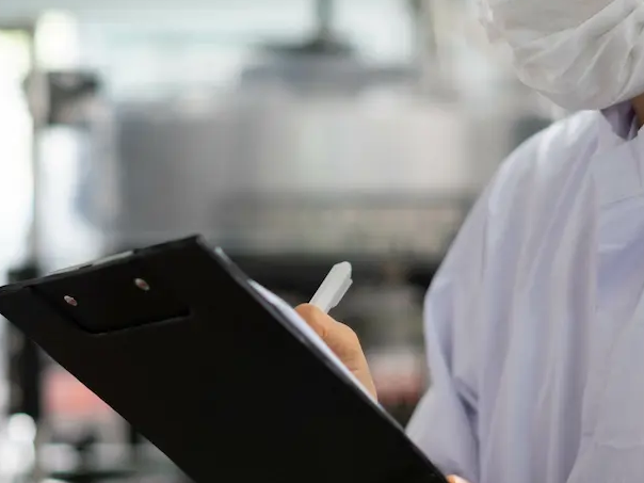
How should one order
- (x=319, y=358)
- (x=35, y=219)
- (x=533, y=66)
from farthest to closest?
1. (x=35, y=219)
2. (x=533, y=66)
3. (x=319, y=358)

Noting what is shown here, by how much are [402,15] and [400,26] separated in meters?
0.05

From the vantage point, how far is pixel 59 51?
174 inches

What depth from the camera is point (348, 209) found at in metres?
3.04

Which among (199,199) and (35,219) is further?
(199,199)

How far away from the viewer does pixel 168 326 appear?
0.73 metres

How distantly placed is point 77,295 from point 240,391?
11 centimetres

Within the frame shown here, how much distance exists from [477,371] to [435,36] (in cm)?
205

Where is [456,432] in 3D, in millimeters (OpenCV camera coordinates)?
(109, 155, 1093)

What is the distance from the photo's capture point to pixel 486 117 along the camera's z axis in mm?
3037

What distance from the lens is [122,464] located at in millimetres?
3178

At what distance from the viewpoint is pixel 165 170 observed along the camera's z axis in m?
3.09

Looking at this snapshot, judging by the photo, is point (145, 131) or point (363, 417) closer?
point (363, 417)

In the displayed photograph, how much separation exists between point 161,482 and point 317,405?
2148 mm

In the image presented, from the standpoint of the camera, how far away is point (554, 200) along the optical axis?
1070mm

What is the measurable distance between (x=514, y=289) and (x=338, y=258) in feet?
5.95

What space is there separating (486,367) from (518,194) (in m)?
0.15

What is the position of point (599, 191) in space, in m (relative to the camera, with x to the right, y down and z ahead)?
(0.20, -0.04, 0.98)

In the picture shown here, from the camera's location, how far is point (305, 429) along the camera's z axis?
76 cm

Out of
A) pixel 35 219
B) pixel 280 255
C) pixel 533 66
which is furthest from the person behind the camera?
pixel 280 255

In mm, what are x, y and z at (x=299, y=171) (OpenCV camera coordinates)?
(-53, -161, 3076)

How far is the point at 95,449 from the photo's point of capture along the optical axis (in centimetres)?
316

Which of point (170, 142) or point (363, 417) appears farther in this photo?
point (170, 142)
